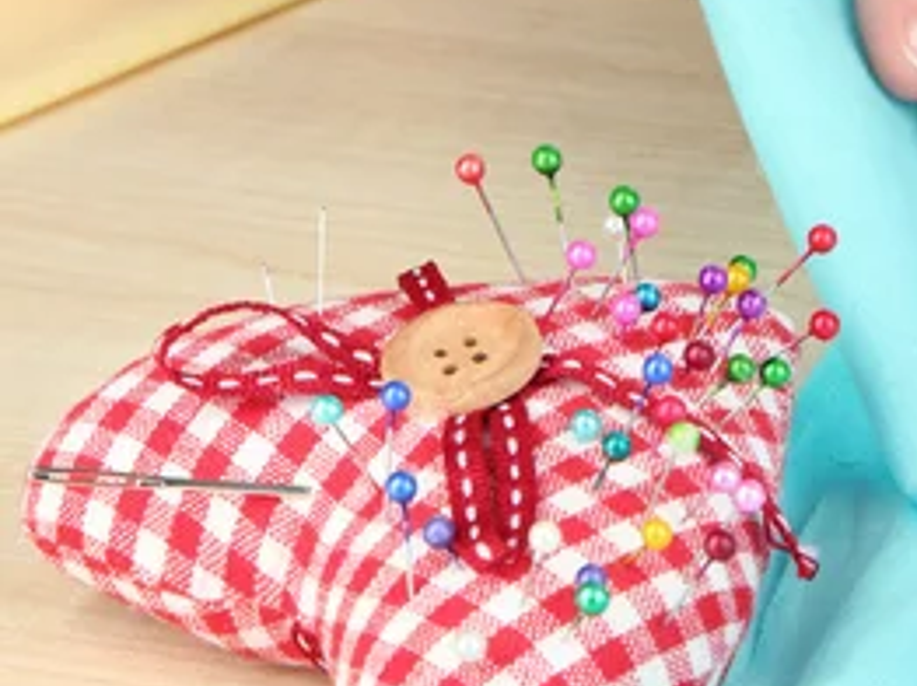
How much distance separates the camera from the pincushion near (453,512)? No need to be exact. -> Approx. 619 mm.
